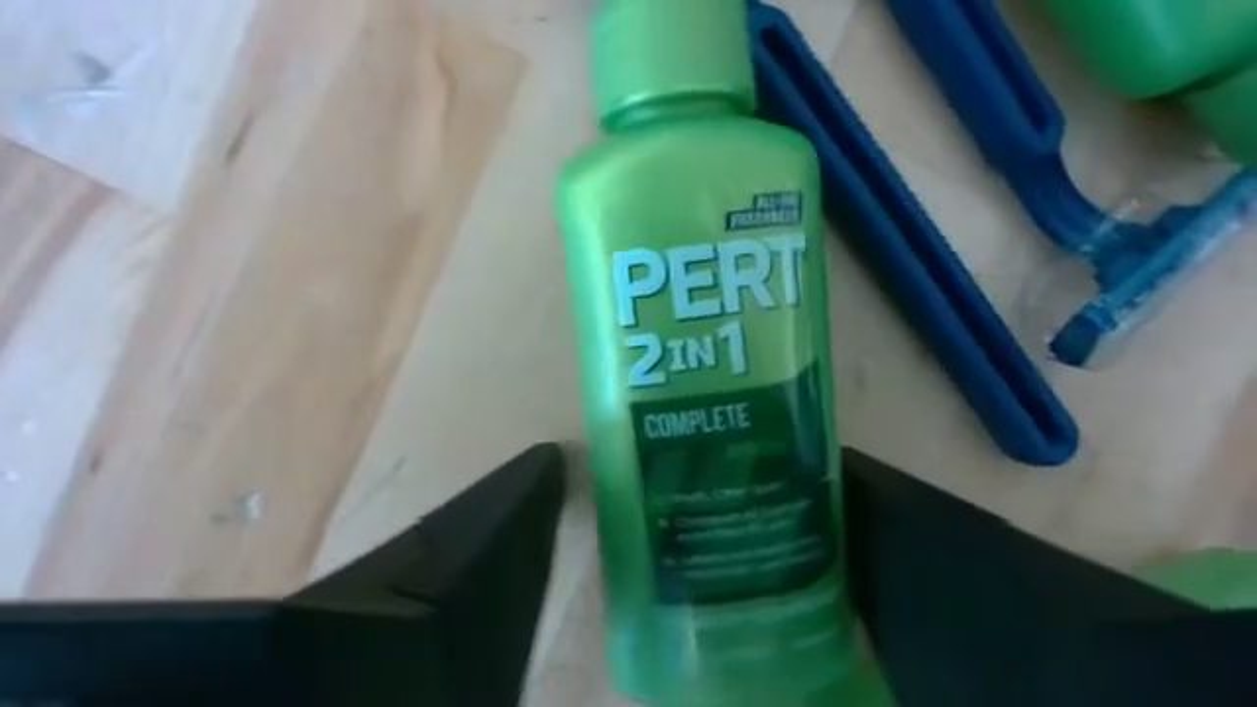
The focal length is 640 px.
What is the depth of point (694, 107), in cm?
8.5
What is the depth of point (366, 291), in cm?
10.7
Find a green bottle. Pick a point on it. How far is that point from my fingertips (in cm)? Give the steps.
Where the fingertips would meet: pixel (693, 470), depth ≈ 11.0 cm
Green bottle: pixel (692, 193), depth ≈ 7.9 cm
Ahead = object depth - fingertip depth = 7.9 - 11.0 = -3.1 cm
Right of the fingertips ≈ -0.3 cm
Down from the fingertips ≈ -4.0 cm
Straight-line distance = sqrt(ahead^2 + right^2 + down^2) = sqrt((-3.1)^2 + (-0.3)^2 + (-4.0)^2) = 5.1 cm
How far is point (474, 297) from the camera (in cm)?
10.8
